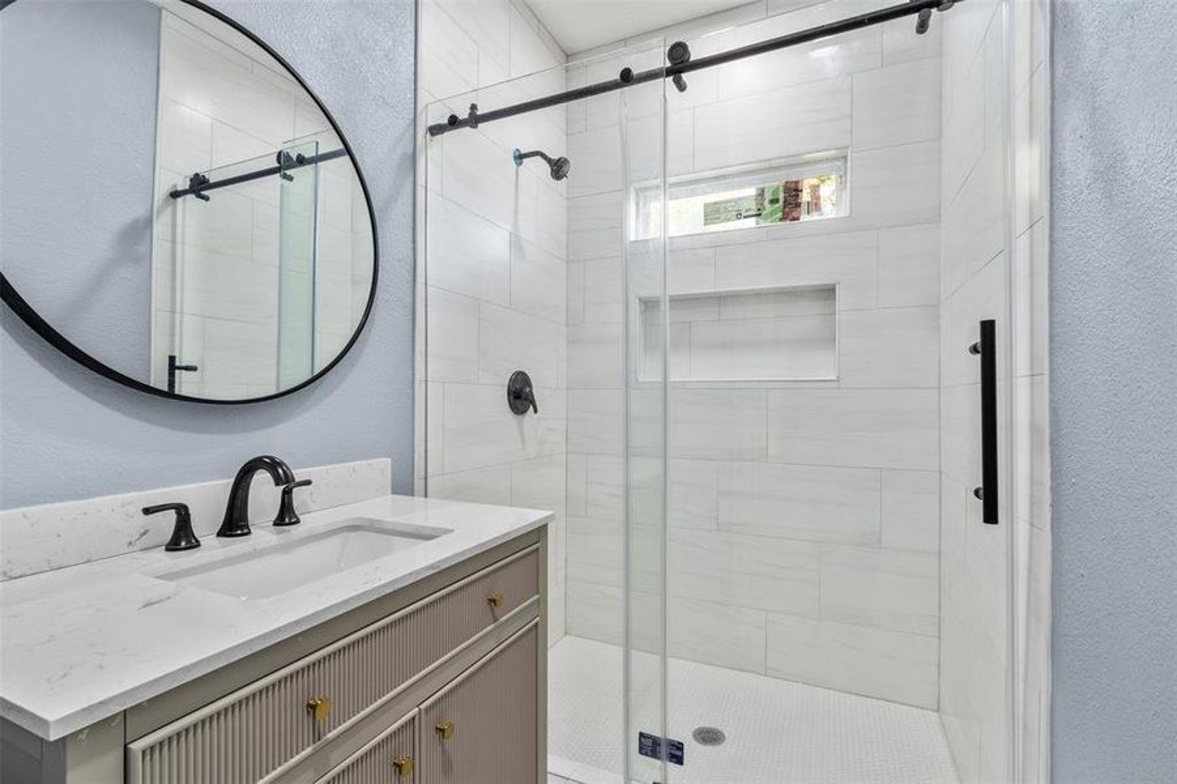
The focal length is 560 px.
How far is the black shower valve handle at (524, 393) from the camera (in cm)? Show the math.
Opposite edges: (515, 370), (525, 415)
Physical span ~ 16.0 cm
Apparent span = sqrt((525 - 515)**2 + (415 - 370)**2) = 46 px
Distance = focal length * physical span / apparent span = 560 * 16.0 / 46 = 194.8 cm
